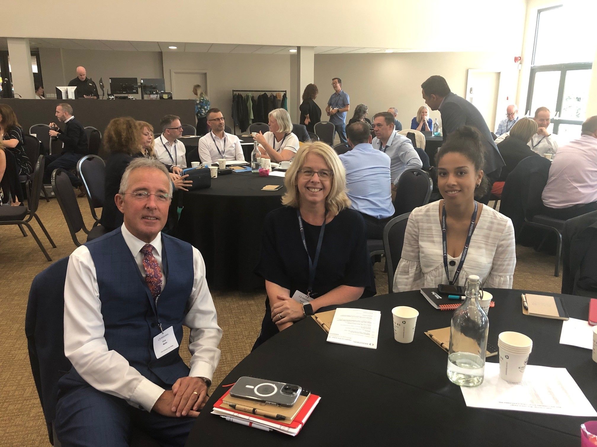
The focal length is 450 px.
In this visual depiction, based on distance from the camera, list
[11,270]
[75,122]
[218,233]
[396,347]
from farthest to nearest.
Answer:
[75,122], [11,270], [218,233], [396,347]

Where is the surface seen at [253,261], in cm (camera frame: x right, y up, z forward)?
(-36, -30, 358)

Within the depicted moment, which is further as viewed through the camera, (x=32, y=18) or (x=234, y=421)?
(x=32, y=18)

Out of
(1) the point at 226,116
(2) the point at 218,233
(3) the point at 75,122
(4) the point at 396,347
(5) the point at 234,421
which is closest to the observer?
(5) the point at 234,421

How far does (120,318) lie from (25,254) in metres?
3.86

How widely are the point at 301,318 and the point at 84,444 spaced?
34.9 inches

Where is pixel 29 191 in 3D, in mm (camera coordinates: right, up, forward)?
(-3366, 399, 5641)

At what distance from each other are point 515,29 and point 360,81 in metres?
4.23

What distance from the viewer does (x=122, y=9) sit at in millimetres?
8852

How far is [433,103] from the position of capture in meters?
4.68

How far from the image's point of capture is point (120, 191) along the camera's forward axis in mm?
1717

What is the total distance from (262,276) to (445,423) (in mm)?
1171

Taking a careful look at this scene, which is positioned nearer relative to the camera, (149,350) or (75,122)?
(149,350)

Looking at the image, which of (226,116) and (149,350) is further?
(226,116)

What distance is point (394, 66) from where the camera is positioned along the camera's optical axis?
13344 mm

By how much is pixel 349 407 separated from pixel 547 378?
0.56 metres

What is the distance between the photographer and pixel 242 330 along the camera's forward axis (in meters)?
3.14

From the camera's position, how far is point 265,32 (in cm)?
960

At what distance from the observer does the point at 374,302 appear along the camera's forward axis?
1.67 metres

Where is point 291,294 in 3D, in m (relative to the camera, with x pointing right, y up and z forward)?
(-0.03, -0.34, 2.13)

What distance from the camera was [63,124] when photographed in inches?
332

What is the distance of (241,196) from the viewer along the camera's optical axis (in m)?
3.48

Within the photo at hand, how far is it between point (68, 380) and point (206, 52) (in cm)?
1268
